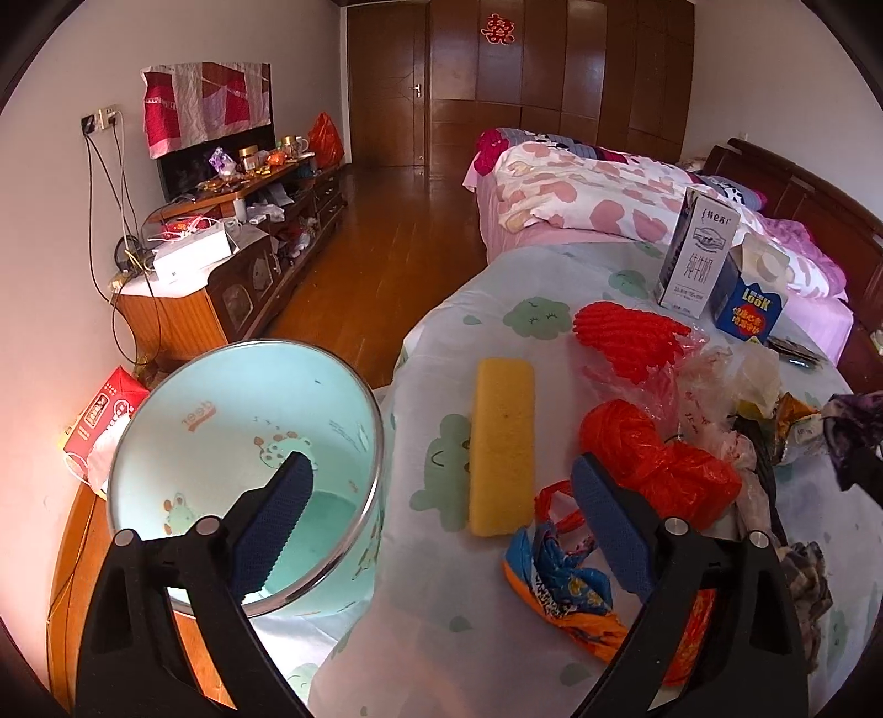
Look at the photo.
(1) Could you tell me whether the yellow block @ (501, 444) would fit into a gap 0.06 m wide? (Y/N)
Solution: Y.
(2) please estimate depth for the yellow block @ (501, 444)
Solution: The yellow block @ (501, 444) sits about 149 mm away.
